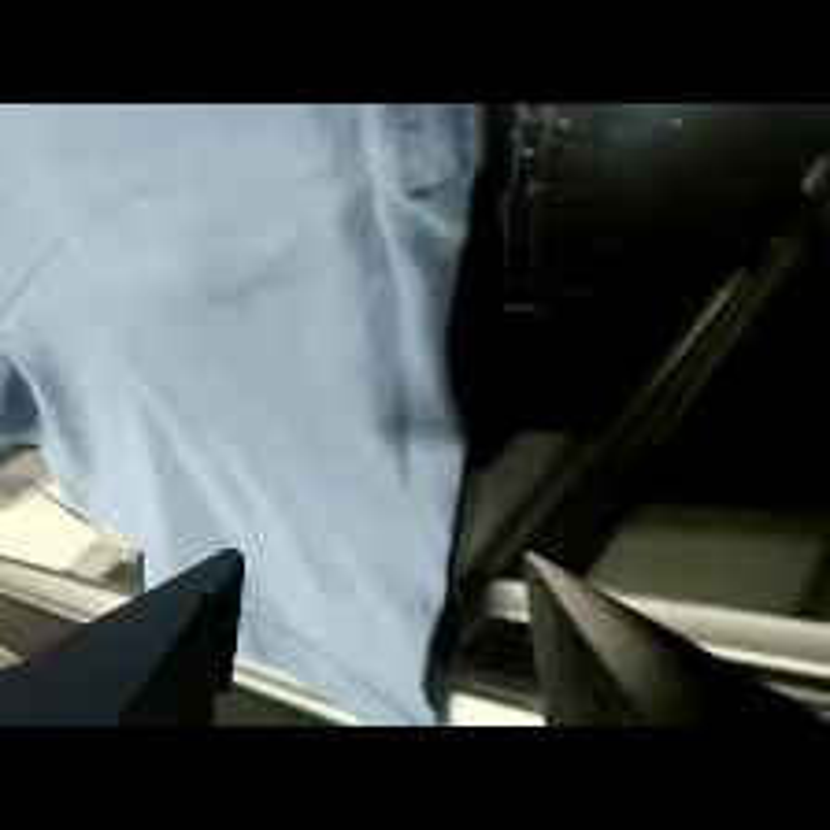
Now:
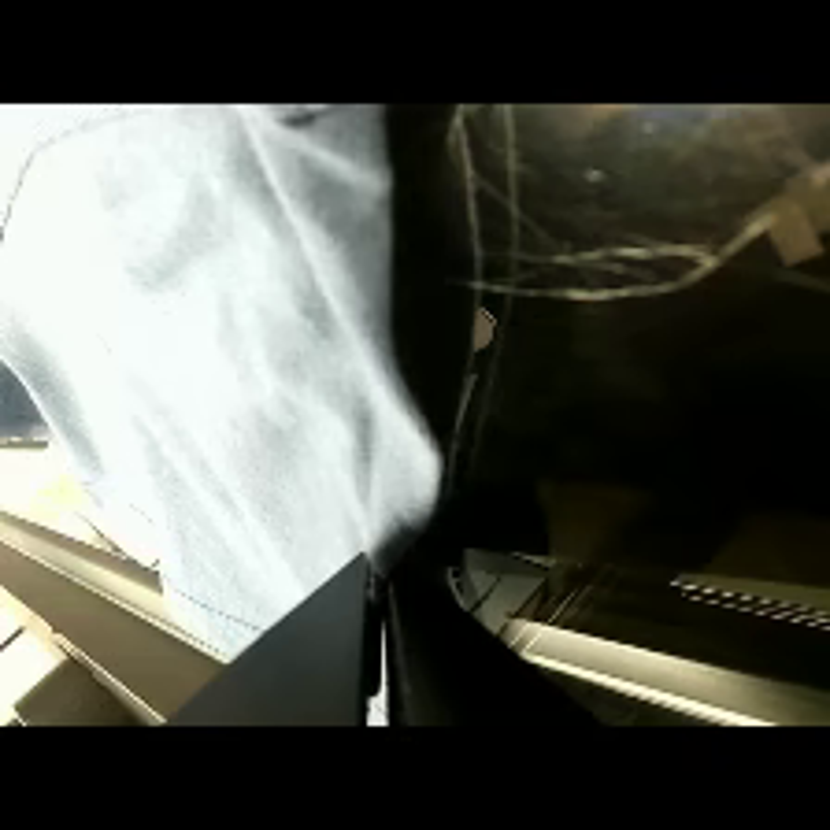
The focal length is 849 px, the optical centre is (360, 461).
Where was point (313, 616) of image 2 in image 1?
on the gripper
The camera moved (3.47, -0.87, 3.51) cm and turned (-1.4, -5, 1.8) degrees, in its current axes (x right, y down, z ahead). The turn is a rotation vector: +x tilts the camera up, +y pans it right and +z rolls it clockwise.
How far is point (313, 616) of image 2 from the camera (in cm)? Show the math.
Same point in image 1: it moves with the camera, so can't triangulate
Depth by eye ≈ 12.9 cm
